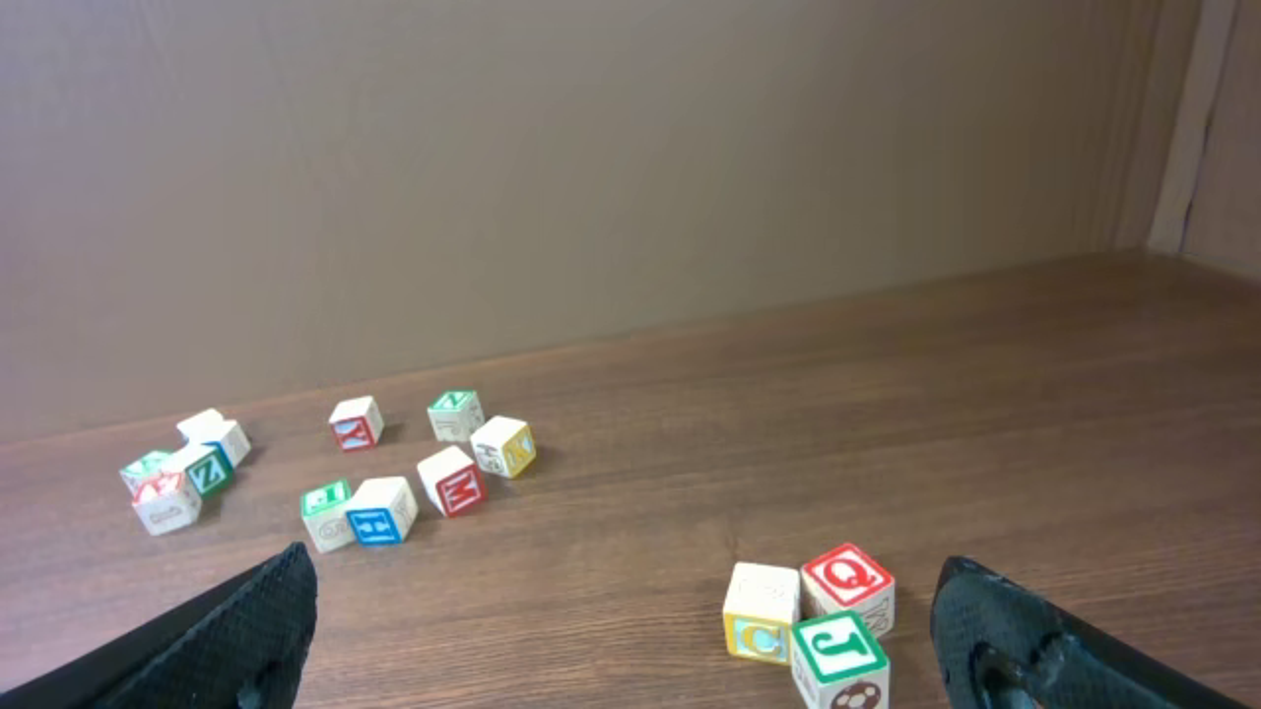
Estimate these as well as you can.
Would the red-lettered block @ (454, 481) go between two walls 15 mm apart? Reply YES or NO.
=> NO
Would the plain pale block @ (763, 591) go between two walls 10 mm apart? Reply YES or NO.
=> NO
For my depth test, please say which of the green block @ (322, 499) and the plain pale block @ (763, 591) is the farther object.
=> Of the green block @ (322, 499) and the plain pale block @ (763, 591), the more distant from the viewpoint is the green block.
